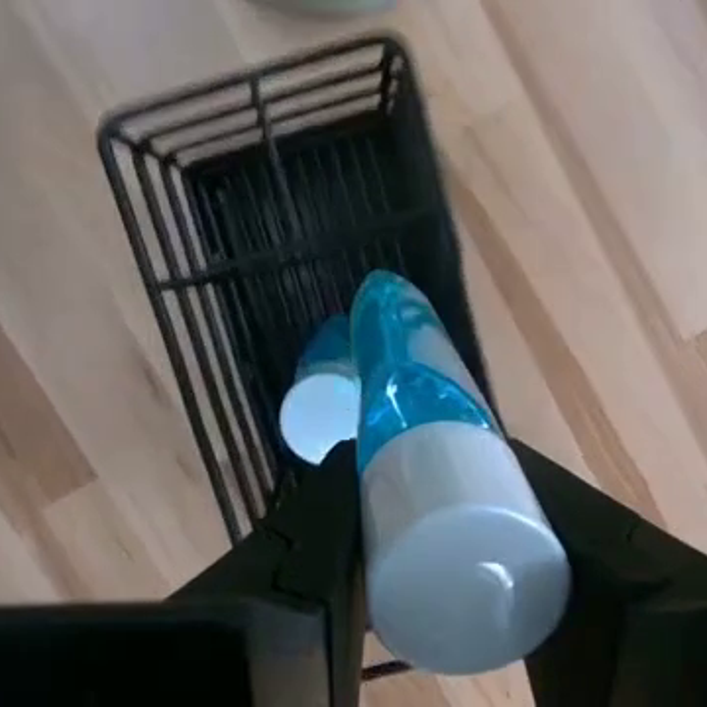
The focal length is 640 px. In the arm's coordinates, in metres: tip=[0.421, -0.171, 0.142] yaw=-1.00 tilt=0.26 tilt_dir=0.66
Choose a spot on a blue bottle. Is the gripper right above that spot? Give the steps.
Blue bottle: at (311, 411)
Spot straight below the gripper: (439, 461)
Gap right in the picture ≈ -0.027 m
Gap up in the picture ≈ 0.002 m
Picture right, in the arm's axes = (cos(yaw), sin(yaw)) = (cos(-1.00), sin(-1.00)) = (0.540, -0.841)
Picture up, in the arm's axes = (-sin(yaw), cos(yaw)) = (0.841, 0.540)
Move = gap right · picture right + gap up · picture up = -0.027 · (0.540, -0.841) + 0.002 · (0.841, 0.540) = (-0.013, 0.024) m
Target = tip + move = (0.421, -0.171) + (-0.013, 0.024) = (0.408, -0.147) m
Length of the move = √((-0.013)² + 0.024²) = 0.027 m
Lined up (within 0.02 m)? 0.027 ≥ 0.02, so no
